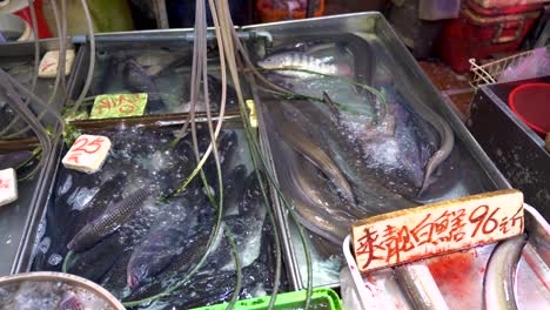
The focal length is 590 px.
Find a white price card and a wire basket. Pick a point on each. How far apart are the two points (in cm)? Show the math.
White price card: at (87, 154), depth ≈ 124.2 cm
Wire basket: at (491, 69), depth ≈ 185.3 cm
Offset in the image plane ≈ 110.7 cm
Depth offset = 185.3 − 124.2 = 61.1 cm
Distance = √(offset in the image plane² + depth offset²) = √(110.7² + 61.1²) = 126.4 cm
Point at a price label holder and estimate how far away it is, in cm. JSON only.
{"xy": [436, 229], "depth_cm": 96.2}
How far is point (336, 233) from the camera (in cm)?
114.9
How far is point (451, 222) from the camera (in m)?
0.961
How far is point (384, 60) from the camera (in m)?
1.600
